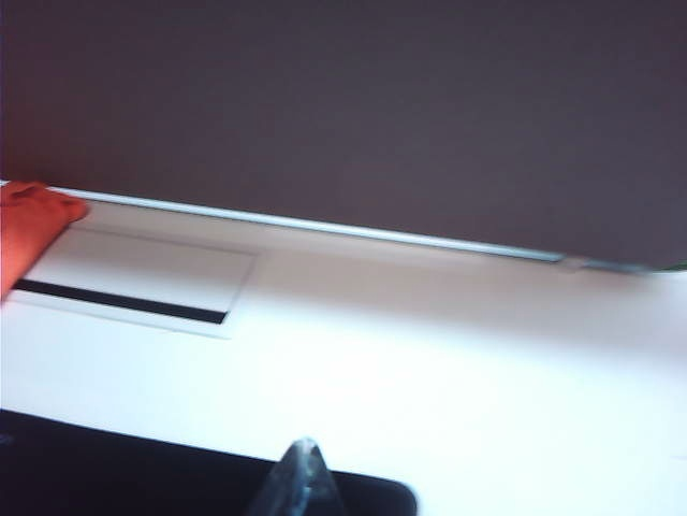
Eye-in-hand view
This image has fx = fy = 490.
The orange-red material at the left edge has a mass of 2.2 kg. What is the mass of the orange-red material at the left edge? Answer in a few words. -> 2.2 kg
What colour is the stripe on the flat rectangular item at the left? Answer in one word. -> Black
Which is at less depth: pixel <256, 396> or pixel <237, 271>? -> pixel <256, 396>
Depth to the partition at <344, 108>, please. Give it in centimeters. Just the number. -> 42.0
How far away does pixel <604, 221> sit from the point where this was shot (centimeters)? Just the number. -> 45.8
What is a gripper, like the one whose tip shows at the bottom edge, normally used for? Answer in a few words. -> Grasping and holding objects
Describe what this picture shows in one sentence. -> A brightly lit white surface with a dark panel behind it, a thin pale strip along the panel's lower edge, a flat card-like item with a black stripe, some orange-red material at the left, and a black flat object with rounded corners at the bottom.
